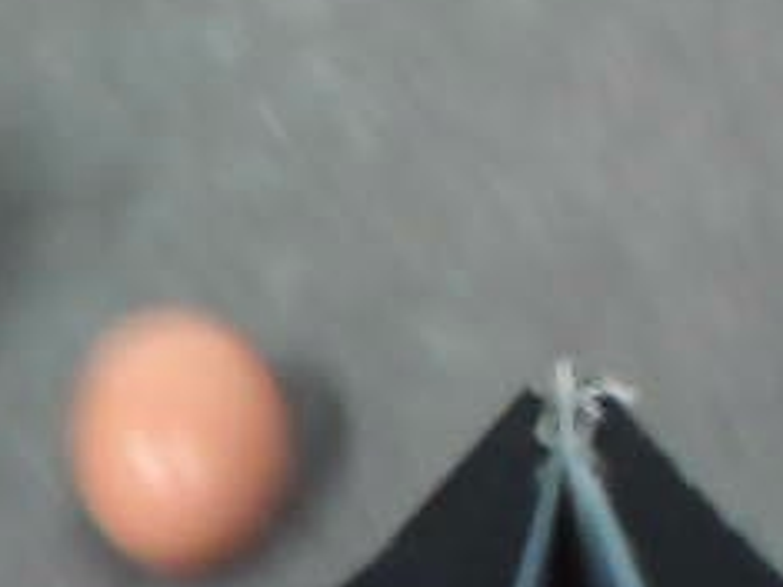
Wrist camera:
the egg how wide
about 4.9 centimeters
